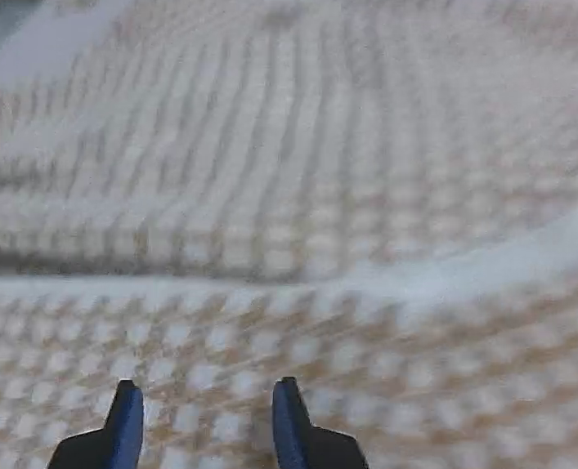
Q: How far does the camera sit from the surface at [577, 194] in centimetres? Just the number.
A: 16.1
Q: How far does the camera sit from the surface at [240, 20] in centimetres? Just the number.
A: 30.4
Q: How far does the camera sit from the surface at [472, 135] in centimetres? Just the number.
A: 18.8
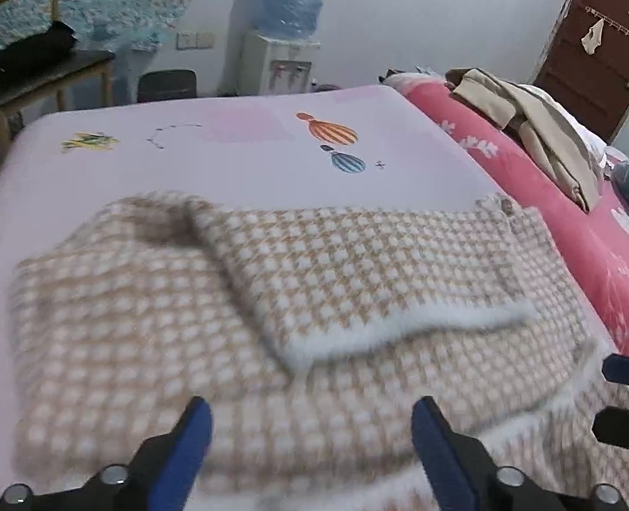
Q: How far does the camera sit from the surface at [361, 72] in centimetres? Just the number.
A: 171.3
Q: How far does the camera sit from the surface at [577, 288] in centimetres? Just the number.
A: 28.3
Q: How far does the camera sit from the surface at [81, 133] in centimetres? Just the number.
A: 34.3
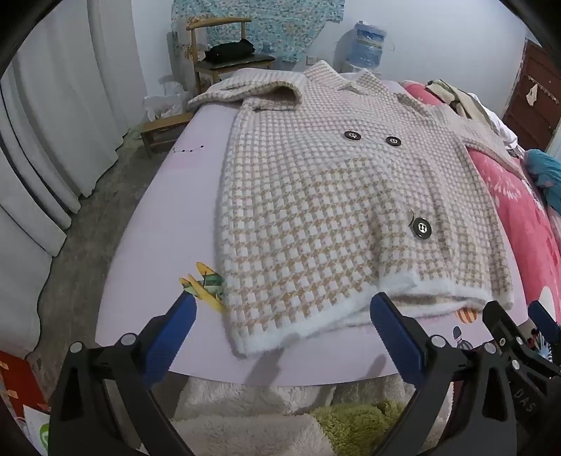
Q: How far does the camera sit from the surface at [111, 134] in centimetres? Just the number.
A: 96.5
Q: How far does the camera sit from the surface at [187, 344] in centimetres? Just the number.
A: 15.9
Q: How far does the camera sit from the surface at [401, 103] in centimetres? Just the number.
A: 39.4
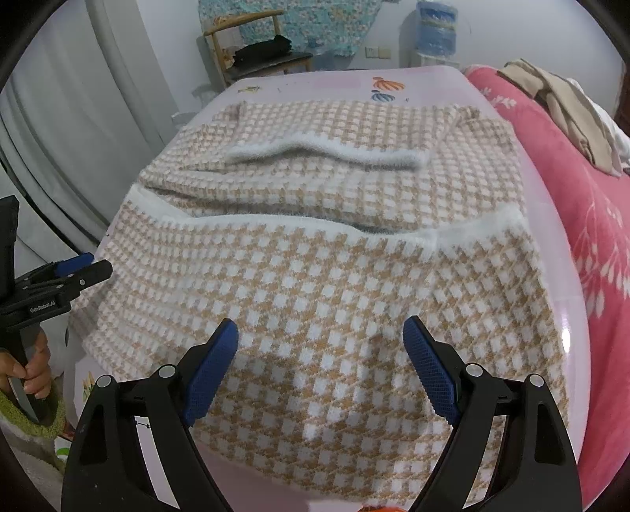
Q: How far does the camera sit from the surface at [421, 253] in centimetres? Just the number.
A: 13.3
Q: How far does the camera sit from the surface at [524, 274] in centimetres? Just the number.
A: 10.9
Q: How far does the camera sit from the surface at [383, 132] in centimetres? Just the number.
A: 19.5
